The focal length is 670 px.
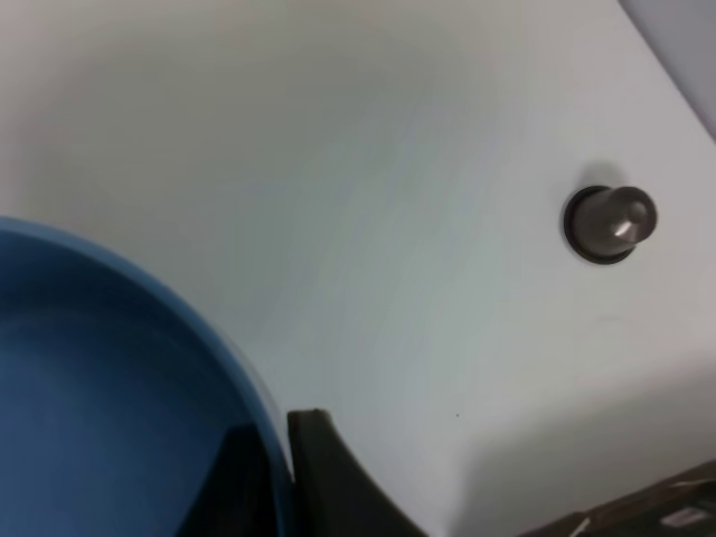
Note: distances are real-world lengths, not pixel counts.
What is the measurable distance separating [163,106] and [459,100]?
13.0 centimetres

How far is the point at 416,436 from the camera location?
0.929 ft

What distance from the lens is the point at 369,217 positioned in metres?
0.294

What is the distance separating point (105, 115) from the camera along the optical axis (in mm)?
288

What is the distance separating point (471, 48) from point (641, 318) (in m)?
0.143

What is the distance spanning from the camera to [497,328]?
0.961 feet

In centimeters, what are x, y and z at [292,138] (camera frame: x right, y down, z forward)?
(-2.8, -5.9, 29.5)

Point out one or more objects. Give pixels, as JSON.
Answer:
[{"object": "bowl", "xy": [100, 392]}]

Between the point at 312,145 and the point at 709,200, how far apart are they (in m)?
0.182

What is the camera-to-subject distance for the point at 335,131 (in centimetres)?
29.8

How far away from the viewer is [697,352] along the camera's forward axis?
11.80 inches

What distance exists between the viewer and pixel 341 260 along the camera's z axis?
29.0 centimetres

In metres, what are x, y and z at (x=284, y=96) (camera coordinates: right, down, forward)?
(-0.031, -0.078, 0.298)

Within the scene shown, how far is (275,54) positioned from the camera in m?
0.300

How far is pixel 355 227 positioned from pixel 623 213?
11.2cm
